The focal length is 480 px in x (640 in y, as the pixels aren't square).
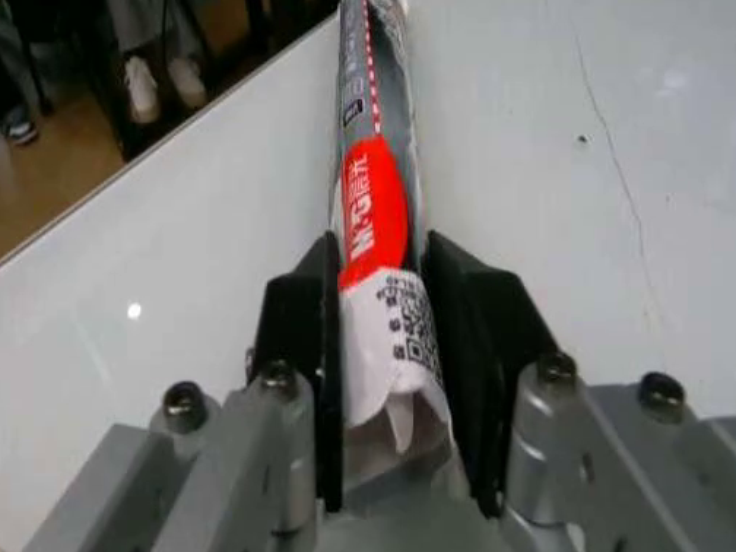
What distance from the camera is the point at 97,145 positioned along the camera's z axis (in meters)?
1.677

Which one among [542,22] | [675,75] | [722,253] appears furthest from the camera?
[542,22]

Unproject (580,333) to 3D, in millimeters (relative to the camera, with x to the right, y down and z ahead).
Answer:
(53, 11, 121)

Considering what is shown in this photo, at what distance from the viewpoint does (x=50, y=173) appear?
1604 millimetres

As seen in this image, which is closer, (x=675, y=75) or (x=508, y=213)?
(x=508, y=213)

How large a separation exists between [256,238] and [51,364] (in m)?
0.064

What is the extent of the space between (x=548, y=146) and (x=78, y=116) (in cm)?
211.6

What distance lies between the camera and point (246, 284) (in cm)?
13.8

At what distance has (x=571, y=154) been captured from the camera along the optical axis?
0.162m

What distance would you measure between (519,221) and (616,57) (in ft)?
0.301

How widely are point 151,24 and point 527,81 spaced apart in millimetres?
1608

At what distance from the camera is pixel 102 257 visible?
0.150 meters

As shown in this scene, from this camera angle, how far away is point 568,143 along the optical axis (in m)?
0.166

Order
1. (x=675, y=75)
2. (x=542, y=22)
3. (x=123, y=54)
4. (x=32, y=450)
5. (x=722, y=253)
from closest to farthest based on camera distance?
1. (x=32, y=450)
2. (x=722, y=253)
3. (x=675, y=75)
4. (x=542, y=22)
5. (x=123, y=54)

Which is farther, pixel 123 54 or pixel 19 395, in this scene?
pixel 123 54

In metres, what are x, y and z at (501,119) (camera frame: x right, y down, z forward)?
(0.049, -0.044, 0.178)

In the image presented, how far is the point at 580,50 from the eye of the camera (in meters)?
0.202

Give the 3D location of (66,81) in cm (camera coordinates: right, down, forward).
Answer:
(-134.4, -65.3, 199.9)

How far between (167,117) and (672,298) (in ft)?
5.893

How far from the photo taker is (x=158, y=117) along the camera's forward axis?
152.1 cm

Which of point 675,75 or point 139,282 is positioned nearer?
point 139,282

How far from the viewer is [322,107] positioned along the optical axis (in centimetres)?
19.3
